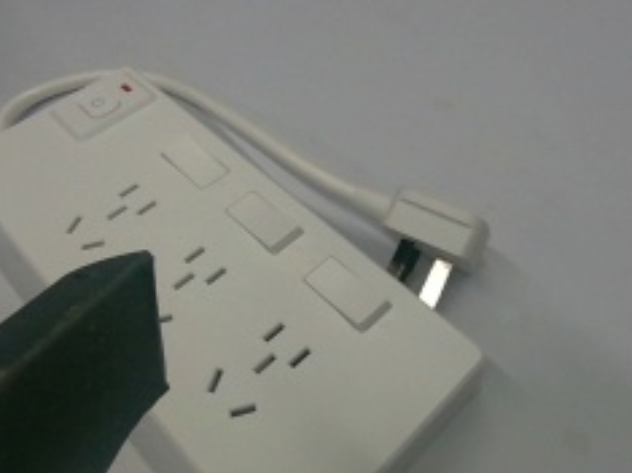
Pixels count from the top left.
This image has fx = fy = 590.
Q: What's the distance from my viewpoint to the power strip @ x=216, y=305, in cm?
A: 19.8
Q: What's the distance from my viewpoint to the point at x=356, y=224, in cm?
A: 24.1
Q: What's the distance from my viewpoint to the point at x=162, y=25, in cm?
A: 33.9
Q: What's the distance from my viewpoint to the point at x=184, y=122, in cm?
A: 25.2
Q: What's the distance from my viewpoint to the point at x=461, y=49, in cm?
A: 30.5
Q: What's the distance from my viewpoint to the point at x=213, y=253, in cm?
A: 21.0
